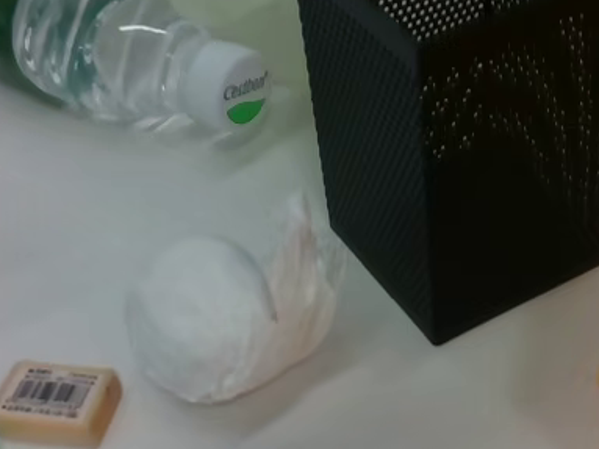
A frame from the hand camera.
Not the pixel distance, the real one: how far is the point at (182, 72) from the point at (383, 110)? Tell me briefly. Just about 12.5 centimetres.
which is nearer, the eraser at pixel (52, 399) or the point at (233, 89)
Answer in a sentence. The eraser at pixel (52, 399) sits closer.
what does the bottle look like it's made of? clear plastic
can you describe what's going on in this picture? a few everyday items are sitting on a pale tabletop. there's a clear bottle with a white cap lying on its side, a crumpled white bundle in the middle, and a small tan block with a barcode label in the lower left. a black holder full of tiny holes stands on the right.
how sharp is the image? a bit soft and blurry
